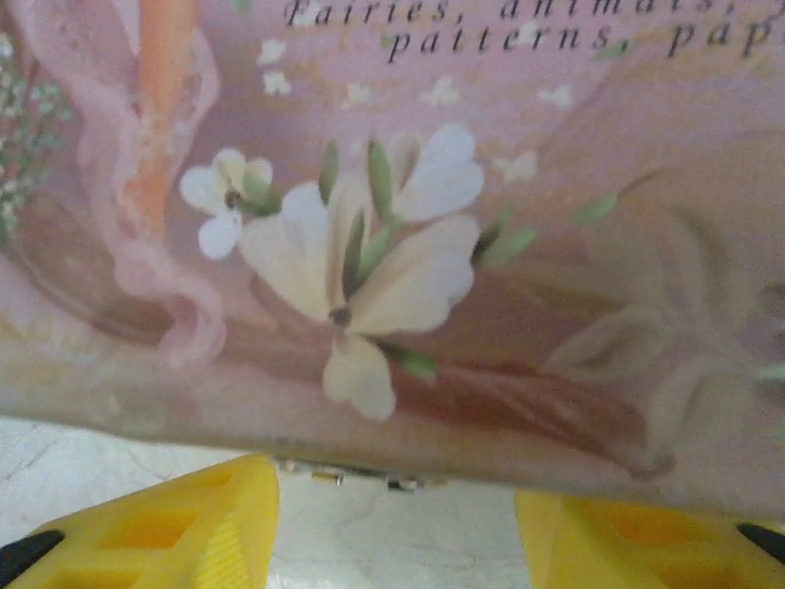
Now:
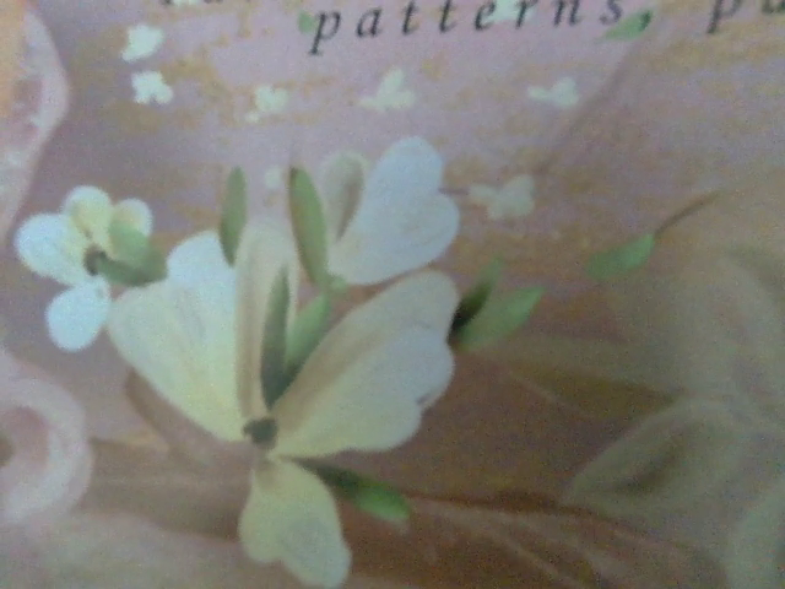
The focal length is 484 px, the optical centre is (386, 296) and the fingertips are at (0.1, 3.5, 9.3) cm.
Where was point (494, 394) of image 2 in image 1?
[500, 298]
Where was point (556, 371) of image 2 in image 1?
[543, 284]
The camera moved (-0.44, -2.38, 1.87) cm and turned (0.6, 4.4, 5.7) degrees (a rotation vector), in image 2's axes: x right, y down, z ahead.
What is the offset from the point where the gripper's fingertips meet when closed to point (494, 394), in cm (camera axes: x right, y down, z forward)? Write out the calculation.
Same point in image 1: (500, 298)
Lens distortion: small
Without the rotation = (500, 298) rotated by (-0.6, -4.4, -5.7) degrees = (461, 294)
Disparity in y = 294 - 394 = -100 px
Pixels from centre = 294 - 296 = -2 px
Depth = (focal length * move down - pixels from centre * move ahead) / disparity = (484 * (-2.38) - (-2) * 1.87) / (-100) = (-1151.92 - (-3.74)) / (-100) = -1148.18 / (-100) = 11.5 cm
Right of the camera = (x - centre x) * depth / focal length = (494 - 386) * 11.5 / 484 = 2.6 cm
Down from the camera = (y - centre y) * depth / focal length = (394 - 296) * 11.5 / 484 = 2.3 cm
From the fingertips = (right, down, depth) - fingertips = (2.6, 2.3, 11.5) - (0.1, 3.5, 9.3) = (2.5, -1.2, 2.2) cm
Between the fingers? no
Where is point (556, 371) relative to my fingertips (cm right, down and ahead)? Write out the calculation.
Same point in image 1: (543, 284)
Lens distortion: small
Without the rotation = (543, 284) rotated by (-0.6, -4.4, -5.7) degrees = (501, 276)
Disparity in y = 276 - 371 = -95 px
Pixels from centre = 276 - 296 = -20 px
Depth = (focal length * move down - pixels from centre * move ahead) / disparity = (484 * (-2.38) - (-20) * 1.87) / (-95) = (-1151.92 - (-37.4)) / (-95) = -1114.52 / (-95) = 11.7 cm
Right of the camera = (x - centre x) * depth / focal length = (556 - 386) * 11.7 / 484 = 4.1 cm
Down from the camera = (y - centre y) * depth / focal length = (371 - 296) * 11.7 / 484 = 1.8 cm
From the fingertips = (right, down, depth) - fingertips = (4.1, 1.8, 11.7) - (0.1, 3.5, 9.3) = (4.0, -1.7, 2.4) cm
Between the fingers? no
